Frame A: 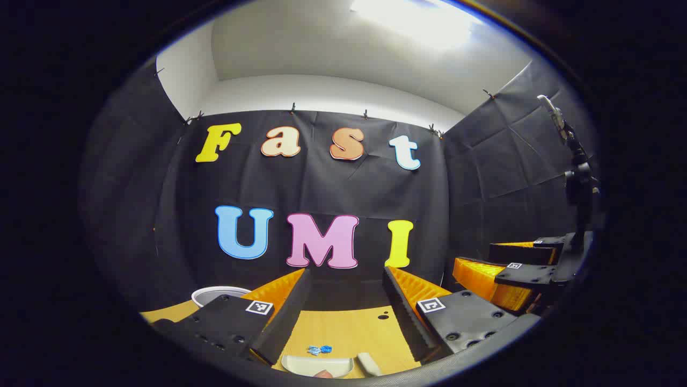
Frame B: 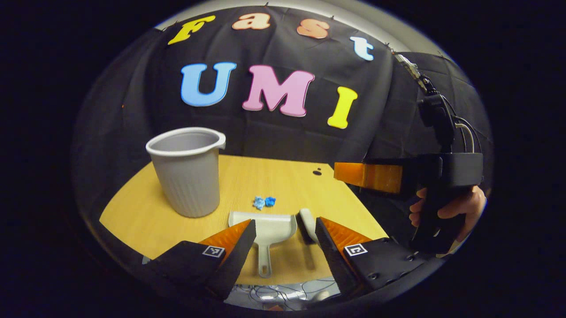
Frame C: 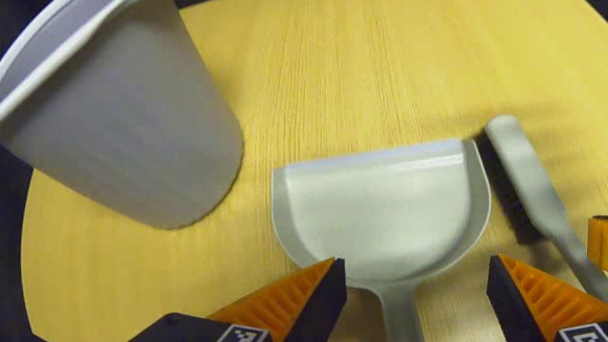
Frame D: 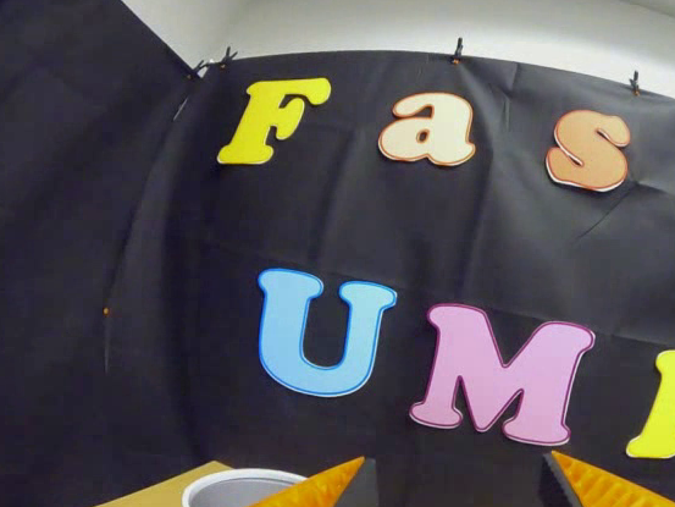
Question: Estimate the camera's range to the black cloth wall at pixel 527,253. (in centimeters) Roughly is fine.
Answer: 49 centimeters

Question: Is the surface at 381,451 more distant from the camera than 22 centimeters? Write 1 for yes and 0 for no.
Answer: 1

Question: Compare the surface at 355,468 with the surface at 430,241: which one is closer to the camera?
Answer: the surface at 355,468

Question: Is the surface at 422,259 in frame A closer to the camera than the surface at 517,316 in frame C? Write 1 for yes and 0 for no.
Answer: 0

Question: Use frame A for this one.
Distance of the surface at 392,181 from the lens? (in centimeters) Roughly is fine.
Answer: 76 centimeters

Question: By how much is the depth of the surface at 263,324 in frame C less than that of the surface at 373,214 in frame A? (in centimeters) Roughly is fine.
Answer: 61 centimeters

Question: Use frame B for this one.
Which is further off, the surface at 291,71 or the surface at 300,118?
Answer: the surface at 300,118

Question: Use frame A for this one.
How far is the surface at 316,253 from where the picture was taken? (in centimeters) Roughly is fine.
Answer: 65 centimeters

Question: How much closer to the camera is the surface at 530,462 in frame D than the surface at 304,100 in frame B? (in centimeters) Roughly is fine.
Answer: 12 centimeters

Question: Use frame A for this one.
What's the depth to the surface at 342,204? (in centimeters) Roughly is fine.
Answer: 70 centimeters

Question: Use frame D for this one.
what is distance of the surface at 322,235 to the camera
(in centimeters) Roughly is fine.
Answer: 62 centimeters

